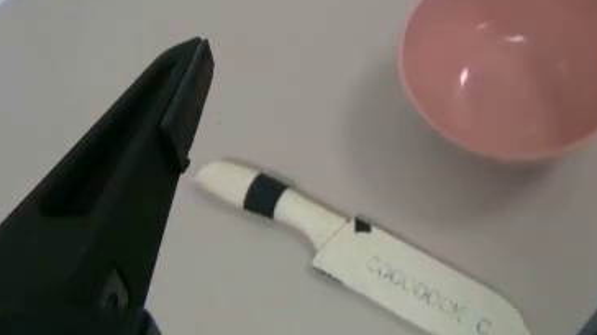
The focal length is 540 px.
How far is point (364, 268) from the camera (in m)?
0.366
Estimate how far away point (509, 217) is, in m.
0.371
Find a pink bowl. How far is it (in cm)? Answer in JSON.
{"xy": [519, 22], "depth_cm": 40.6}
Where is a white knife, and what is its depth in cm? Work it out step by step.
Location: (435, 298)
Edge pixels: (351, 288), (382, 232)
Size in the image = sqrt((382 - 351)^2 + (288 - 232)^2) = 64 px
Actual size: about 4.2 cm
Distance from the camera = focal length * actual size / size in the image = 540 * 4.2 / 64 = 35.4 cm
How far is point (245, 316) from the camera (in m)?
0.378
